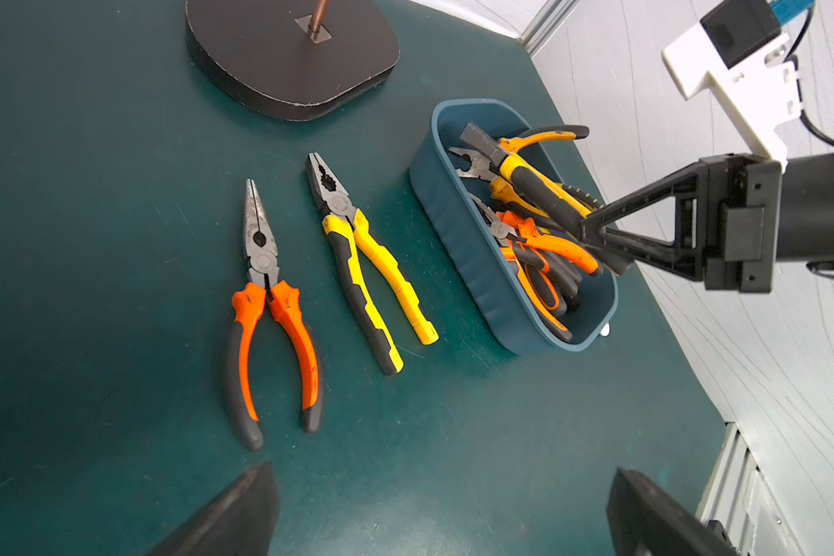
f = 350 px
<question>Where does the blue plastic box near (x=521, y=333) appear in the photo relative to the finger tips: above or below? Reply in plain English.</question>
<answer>In the photo, the blue plastic box near (x=521, y=333) is above the finger tips.</answer>
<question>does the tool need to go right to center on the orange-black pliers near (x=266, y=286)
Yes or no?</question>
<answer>No.</answer>
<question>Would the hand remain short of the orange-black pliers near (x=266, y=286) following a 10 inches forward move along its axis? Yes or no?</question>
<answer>No.</answer>
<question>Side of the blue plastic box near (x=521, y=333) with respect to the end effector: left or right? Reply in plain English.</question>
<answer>Looks like right.</answer>
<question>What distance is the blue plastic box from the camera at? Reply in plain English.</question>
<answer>12.1 inches or so.</answer>
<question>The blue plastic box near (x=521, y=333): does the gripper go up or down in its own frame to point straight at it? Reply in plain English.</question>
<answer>The gripper should go down.</answer>
